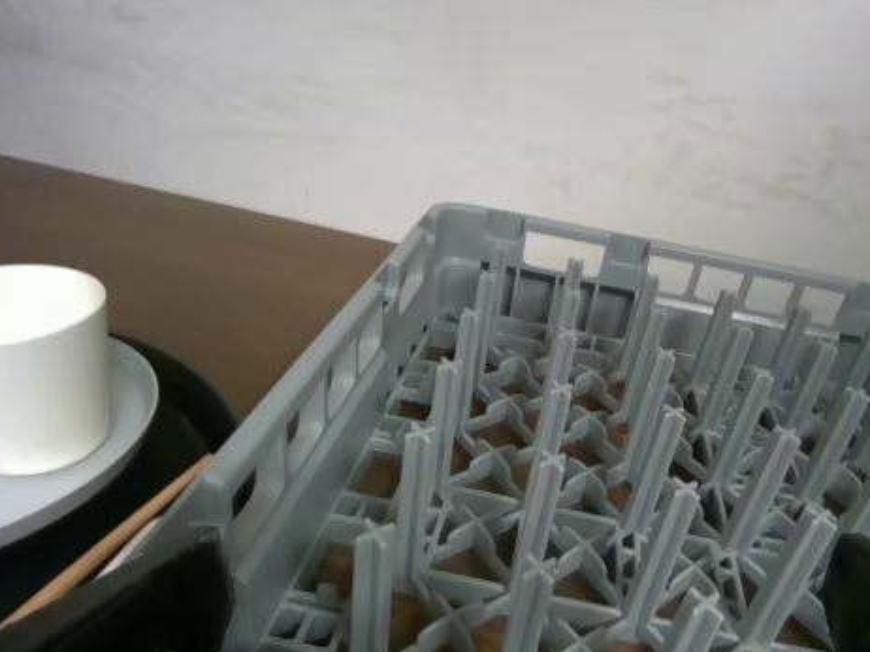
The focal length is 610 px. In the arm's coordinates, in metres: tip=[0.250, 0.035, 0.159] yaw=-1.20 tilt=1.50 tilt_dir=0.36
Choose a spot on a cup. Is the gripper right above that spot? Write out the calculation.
Cup: pixel (17, 368)
Going straight down, the gripper lands: below the image
Offset right in the image ≈ -0.201 m
Offset up in the image ≈ 0.149 m
Image right, in the arm's axes = (cos(yaw), sin(yaw)) = (cos(-1.20), sin(-1.20)) = (0.362, -0.932)
Image up, in the arm's axes = (-sin(yaw), cos(yaw)) = (0.932, 0.362)
Move = offset right × image right + offset up × image up = -0.201 × (0.362, -0.932) + 0.149 × (0.932, 0.362) = (0.066, 0.241) m
Goal = tip + move = (0.250, 0.035) + (0.066, 0.241) = (0.316, 0.276) m
Length of the move = √(0.066² + 0.241²) = 0.250 m
Lined up (within 0.02 m)? 0.250 ≥ 0.02, so no
